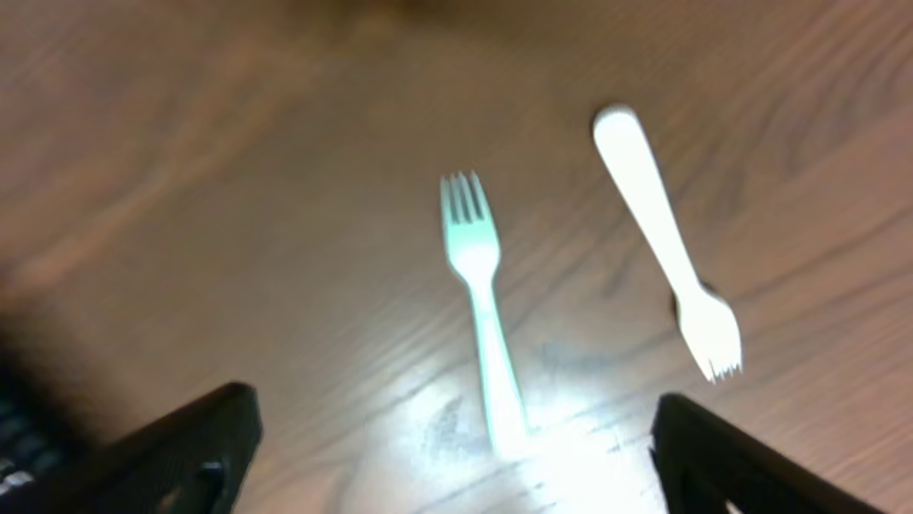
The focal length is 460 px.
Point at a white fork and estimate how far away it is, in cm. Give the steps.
Position in the image: (471, 236)
Opposite edges: (456, 177), (521, 455)
Apparent size = √((521 - 456)² + (455 - 177)²) = 285 px
Actual size ≈ 16.3 cm
Depth = focal length × actual size / apparent size = 460 × 16.3 / 285 = 26.3 cm
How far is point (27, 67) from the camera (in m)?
0.229
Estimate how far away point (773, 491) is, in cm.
6.1
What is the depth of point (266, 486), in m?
0.275
